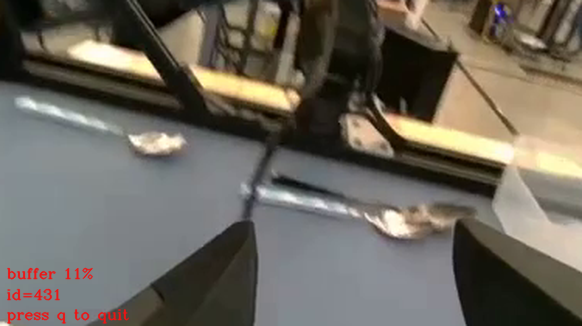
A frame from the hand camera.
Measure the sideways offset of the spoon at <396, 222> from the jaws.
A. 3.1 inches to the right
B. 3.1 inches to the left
A.
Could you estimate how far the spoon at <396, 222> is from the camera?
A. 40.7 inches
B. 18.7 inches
B.
